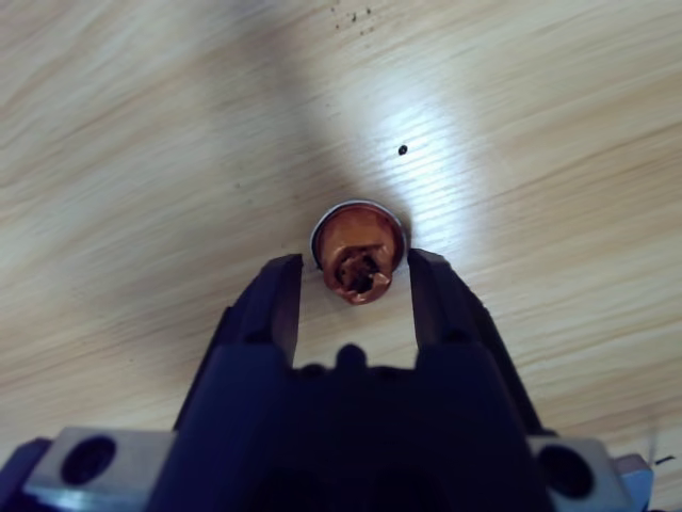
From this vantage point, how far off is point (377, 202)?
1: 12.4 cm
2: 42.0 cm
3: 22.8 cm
1: 12.4 cm
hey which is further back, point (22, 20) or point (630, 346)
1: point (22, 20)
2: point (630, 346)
2: point (630, 346)
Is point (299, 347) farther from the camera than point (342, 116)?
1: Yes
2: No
1: Yes
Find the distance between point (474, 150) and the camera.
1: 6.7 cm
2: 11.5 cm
2: 11.5 cm
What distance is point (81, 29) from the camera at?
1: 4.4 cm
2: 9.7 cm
2: 9.7 cm
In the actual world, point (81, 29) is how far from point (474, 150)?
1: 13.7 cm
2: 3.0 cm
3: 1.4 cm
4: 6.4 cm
1: 13.7 cm
